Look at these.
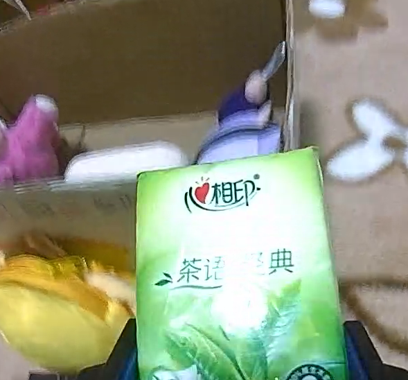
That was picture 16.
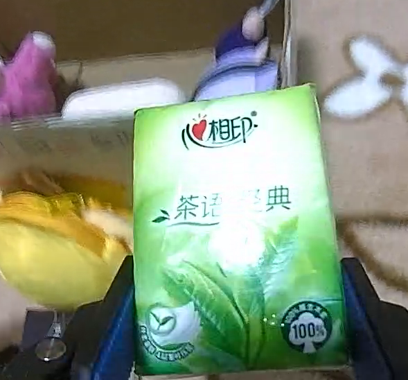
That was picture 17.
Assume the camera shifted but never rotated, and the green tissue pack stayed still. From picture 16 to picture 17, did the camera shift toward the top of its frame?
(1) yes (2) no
2
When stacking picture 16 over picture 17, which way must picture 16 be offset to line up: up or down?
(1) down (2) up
2
